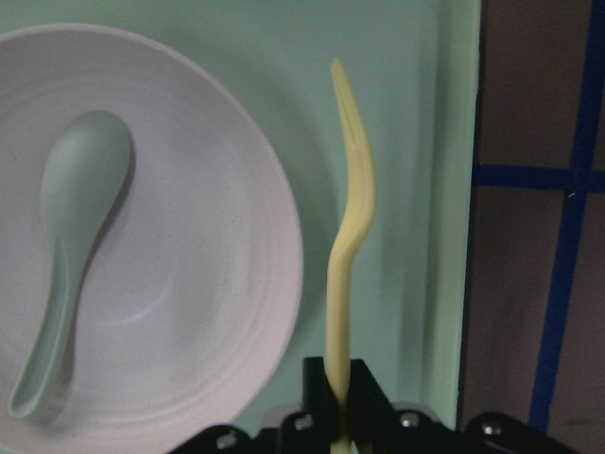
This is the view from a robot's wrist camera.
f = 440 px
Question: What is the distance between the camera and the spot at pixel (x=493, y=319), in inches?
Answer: Roughly 9 in.

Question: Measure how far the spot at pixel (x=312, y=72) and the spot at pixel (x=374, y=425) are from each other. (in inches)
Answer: About 6 in, straight-line.

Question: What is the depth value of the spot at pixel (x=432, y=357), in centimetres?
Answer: Roughly 22 cm.

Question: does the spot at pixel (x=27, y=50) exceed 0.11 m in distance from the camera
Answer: Yep

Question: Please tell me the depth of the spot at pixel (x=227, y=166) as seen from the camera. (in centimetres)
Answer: It's 21 cm away.

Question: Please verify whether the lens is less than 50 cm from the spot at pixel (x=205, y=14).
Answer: Yep

